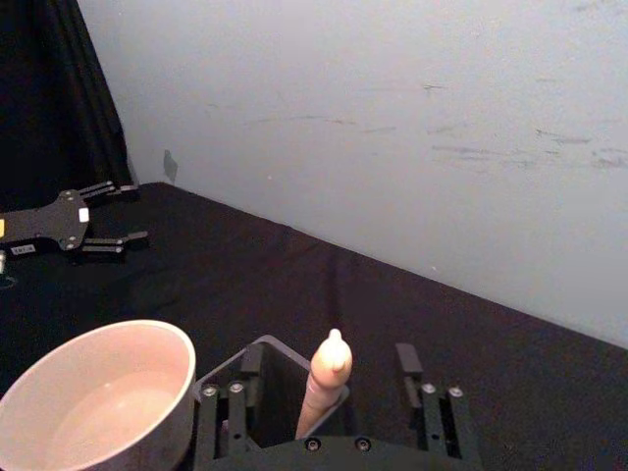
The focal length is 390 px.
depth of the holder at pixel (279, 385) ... 222 mm
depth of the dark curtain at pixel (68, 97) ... 877 mm
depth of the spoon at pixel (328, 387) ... 164 mm
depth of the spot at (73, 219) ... 378 mm
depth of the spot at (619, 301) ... 340 mm
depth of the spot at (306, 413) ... 179 mm
